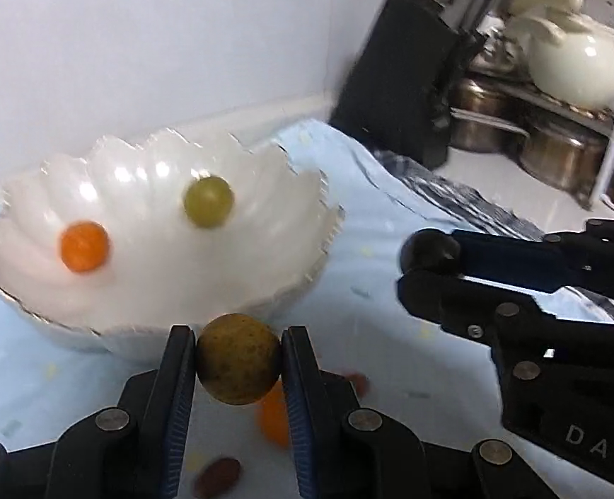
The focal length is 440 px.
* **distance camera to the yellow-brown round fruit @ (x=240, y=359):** 4 inches.
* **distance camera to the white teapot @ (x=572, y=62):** 18 inches.
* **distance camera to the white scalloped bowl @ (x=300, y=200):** 15 inches.
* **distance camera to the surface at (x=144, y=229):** 15 inches.
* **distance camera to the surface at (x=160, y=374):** 4 inches.
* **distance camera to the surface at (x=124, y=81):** 16 inches.
